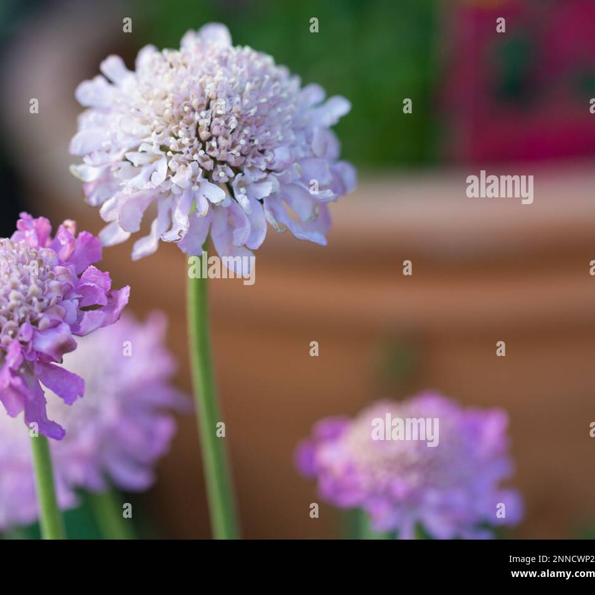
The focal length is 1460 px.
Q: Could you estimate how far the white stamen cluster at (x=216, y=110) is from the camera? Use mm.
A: 254 mm
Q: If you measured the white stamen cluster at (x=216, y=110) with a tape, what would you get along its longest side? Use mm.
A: 33 mm
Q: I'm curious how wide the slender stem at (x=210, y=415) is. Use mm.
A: 4 mm
